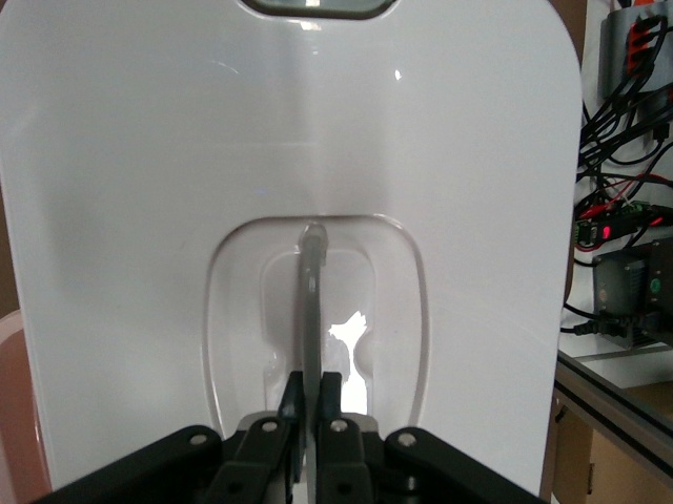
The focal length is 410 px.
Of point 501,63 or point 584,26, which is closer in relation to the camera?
point 501,63

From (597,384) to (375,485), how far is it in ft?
1.484

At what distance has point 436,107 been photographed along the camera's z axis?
16.0cm

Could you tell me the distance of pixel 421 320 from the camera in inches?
6.79

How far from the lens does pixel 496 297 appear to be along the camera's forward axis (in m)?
0.177

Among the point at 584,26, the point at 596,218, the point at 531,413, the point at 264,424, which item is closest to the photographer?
the point at 264,424

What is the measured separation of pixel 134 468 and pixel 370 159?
0.413 ft

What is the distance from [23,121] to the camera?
13.8 cm

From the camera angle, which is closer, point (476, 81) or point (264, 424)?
point (264, 424)

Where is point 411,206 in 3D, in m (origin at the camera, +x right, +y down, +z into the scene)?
(0.029, -0.020, 0.164)

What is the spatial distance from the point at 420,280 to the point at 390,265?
14 millimetres

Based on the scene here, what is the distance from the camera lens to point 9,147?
0.449ft

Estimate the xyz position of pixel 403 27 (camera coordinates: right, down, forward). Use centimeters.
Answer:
(2.4, -8.5, 15.1)

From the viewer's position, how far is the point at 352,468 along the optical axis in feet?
0.304

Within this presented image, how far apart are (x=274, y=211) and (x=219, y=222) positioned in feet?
0.073

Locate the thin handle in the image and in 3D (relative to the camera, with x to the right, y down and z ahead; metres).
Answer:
(312,305), at (-0.010, 0.018, 0.154)

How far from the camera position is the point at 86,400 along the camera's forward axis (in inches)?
6.49

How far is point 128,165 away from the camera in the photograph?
0.495ft
